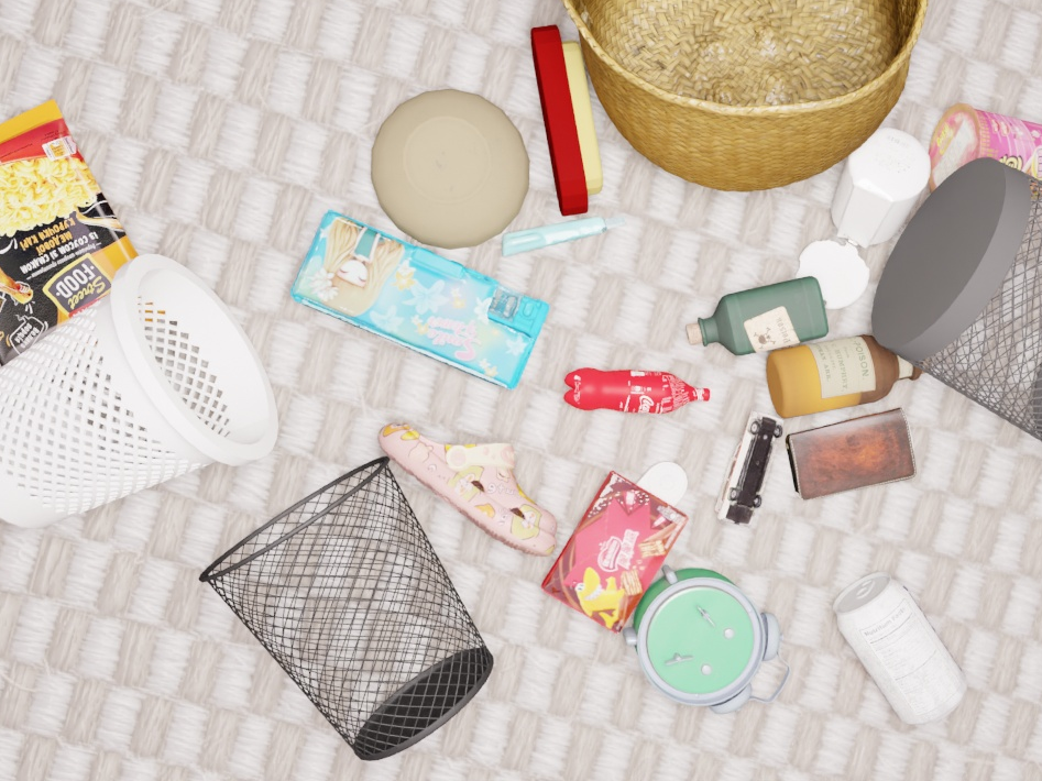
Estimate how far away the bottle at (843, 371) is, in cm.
98.8
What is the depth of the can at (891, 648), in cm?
99.3
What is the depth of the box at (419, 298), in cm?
95.5
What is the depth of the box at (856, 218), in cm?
96.9
